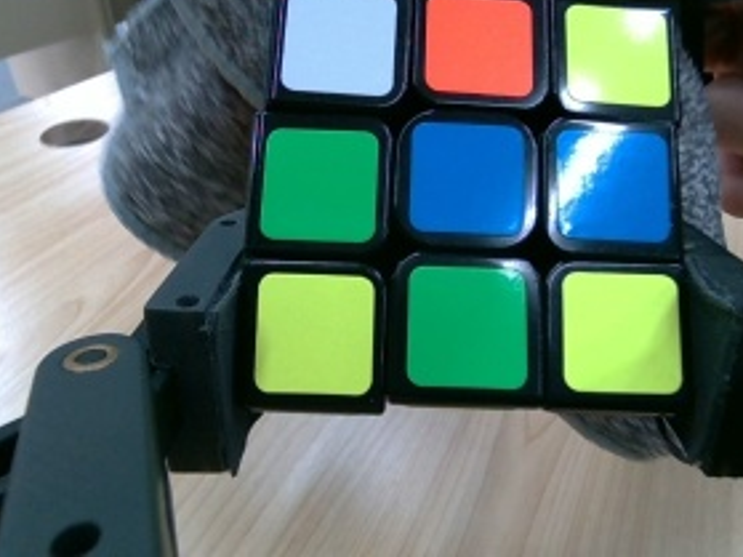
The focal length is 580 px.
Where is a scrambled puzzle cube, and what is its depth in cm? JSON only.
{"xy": [464, 278], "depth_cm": 8.1}
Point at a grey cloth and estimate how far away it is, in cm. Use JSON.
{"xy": [190, 49], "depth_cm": 15.1}
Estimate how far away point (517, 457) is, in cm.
22.2
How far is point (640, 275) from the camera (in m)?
0.08
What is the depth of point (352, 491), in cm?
20.9
